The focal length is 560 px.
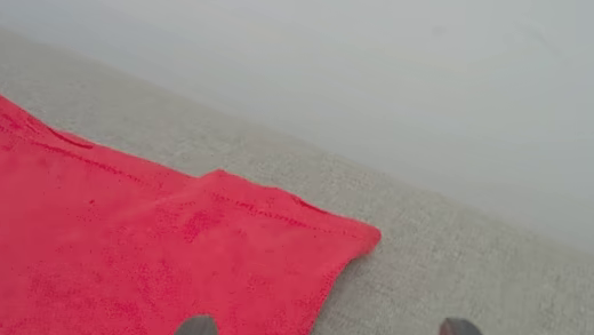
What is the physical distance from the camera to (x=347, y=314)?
0.256 m

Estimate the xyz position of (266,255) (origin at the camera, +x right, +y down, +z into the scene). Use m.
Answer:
(-0.015, 0.044, 0.280)

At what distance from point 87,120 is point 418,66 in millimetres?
247

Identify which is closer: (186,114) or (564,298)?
(564,298)

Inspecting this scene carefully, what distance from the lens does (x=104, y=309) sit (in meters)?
0.249

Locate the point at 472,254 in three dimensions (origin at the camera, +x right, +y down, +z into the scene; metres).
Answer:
(0.094, 0.047, 0.295)

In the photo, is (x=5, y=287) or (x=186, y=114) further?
(x=186, y=114)

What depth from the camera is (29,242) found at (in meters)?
0.276

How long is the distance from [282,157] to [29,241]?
14.7 cm

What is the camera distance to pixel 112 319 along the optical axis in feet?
0.804

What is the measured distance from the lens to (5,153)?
325 millimetres

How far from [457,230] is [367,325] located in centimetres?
8.8

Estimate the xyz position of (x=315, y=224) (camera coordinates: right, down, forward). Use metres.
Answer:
(0.010, 0.031, 0.298)

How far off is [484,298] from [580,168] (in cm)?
22.6

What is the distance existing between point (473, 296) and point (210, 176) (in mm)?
156

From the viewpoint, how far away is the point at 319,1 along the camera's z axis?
1.472 feet

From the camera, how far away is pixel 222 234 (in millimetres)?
288

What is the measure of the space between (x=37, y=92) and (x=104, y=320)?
19.4 cm

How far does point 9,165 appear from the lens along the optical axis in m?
0.317

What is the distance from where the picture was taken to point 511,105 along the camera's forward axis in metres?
0.435
